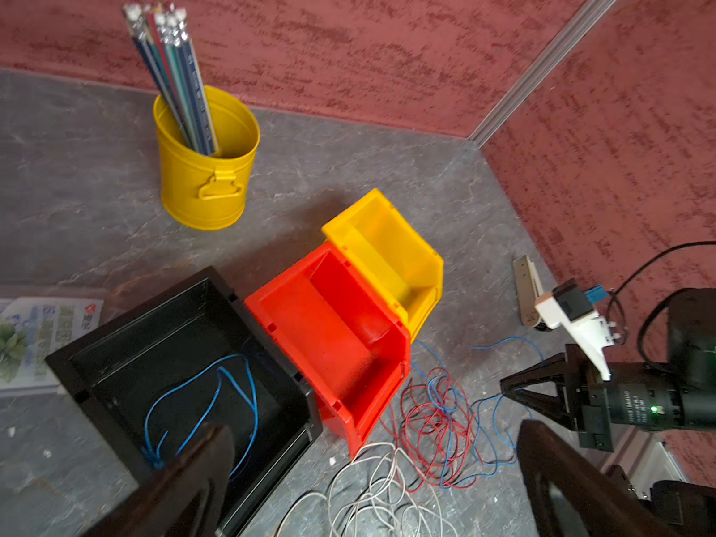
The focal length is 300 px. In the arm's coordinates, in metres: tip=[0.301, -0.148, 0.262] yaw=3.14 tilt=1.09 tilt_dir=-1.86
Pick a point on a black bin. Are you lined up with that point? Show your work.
Black bin: pixel (142, 321)
Where the gripper would land if lowered straight down: (251, 454)
Gap right in the picture ~ -0.107 m
Gap up in the picture ~ 0.083 m
Picture right, in the arm's axes = (cos(yaw), sin(yaw)) = (cos(3.14), sin(3.14)) = (-1.000, 0.002)
Picture up, in the arm's axes = (-sin(yaw), cos(yaw)) = (-0.002, -1.000)
Move = gap right * picture right + gap up * picture up = -0.107 * (-1.000, 0.002) + 0.083 * (-0.002, -1.000) = (0.107, -0.083) m
New position = tip + move = (0.301, -0.148) + (0.107, -0.083) = (0.408, -0.231) m
Length of the move = sqrt(0.107**2 + (-0.083)**2) = 0.135 m
Lined up (within 0.02 m)? 0.135 >= 0.02, so no
